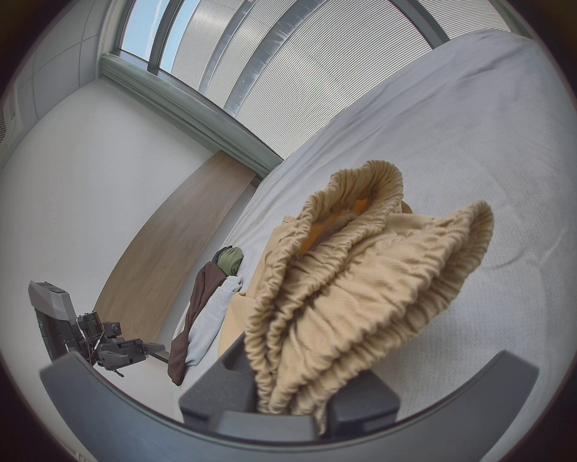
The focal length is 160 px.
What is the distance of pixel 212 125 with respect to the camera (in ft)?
3.21

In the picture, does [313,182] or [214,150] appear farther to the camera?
[214,150]

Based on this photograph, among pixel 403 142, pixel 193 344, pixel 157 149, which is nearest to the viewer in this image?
pixel 403 142

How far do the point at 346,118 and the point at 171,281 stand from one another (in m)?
1.15

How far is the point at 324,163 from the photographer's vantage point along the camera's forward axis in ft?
1.22

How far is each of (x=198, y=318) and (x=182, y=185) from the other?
0.94 m

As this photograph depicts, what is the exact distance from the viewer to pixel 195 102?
855 millimetres

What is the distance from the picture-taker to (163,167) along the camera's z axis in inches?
36.55

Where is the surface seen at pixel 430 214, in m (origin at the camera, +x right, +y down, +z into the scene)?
(0.119, -0.014, 0.102)

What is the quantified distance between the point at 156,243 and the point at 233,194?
62.9cm

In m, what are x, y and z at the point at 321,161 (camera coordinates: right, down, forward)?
(0.090, -0.186, 0.395)

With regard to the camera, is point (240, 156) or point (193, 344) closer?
point (193, 344)

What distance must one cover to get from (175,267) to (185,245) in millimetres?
145

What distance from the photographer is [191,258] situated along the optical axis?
0.83 metres

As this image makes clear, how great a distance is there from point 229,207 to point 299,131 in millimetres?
752

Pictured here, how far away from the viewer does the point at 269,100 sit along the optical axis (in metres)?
0.89

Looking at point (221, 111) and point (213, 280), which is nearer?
point (213, 280)

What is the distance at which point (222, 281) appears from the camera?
384 millimetres

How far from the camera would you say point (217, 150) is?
118.5cm

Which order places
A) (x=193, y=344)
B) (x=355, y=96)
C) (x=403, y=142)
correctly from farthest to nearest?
1. (x=355, y=96)
2. (x=193, y=344)
3. (x=403, y=142)

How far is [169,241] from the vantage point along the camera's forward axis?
2.560ft

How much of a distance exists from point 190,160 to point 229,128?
0.41 metres

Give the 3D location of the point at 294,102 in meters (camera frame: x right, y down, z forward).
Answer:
(0.042, -0.864, 0.866)
